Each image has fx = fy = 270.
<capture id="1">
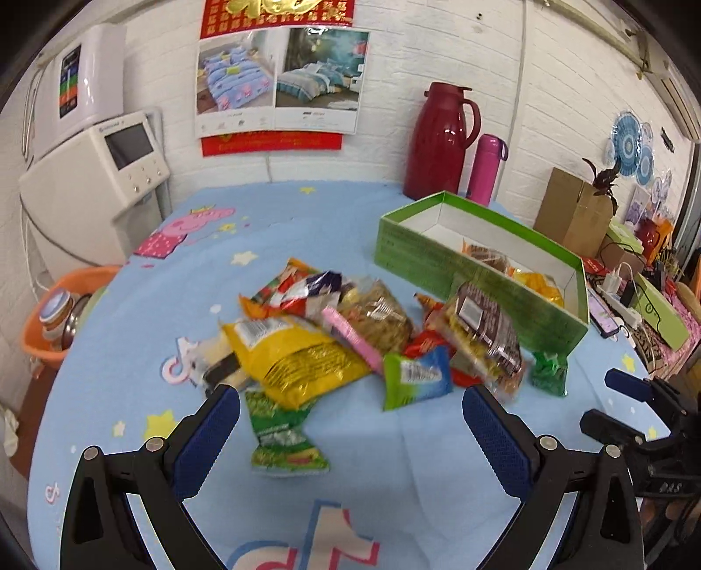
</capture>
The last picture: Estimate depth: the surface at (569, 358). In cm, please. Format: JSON {"estimate_cm": 25.5}
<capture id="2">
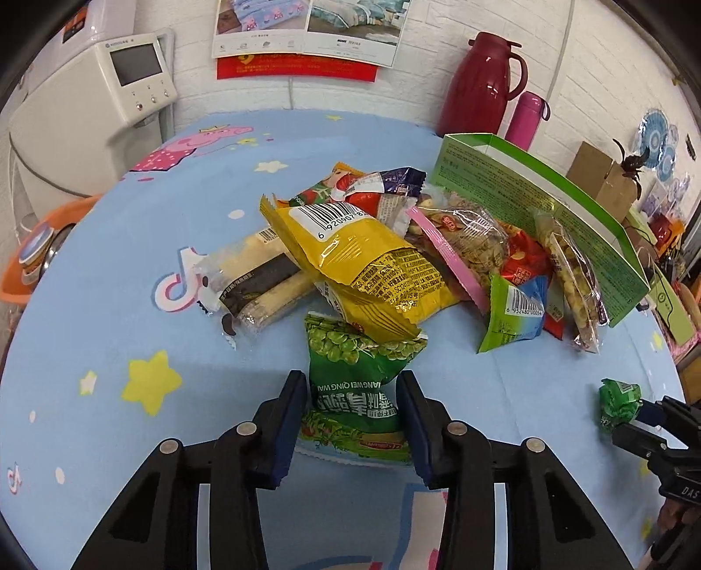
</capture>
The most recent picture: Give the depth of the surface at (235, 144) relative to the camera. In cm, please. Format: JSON {"estimate_cm": 31.4}
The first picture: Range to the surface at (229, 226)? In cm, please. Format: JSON {"estimate_cm": 43.3}
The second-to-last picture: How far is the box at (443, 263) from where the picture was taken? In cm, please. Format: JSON {"estimate_cm": 29.0}
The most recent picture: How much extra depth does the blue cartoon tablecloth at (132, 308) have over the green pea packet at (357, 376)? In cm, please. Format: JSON {"estimate_cm": 3.3}
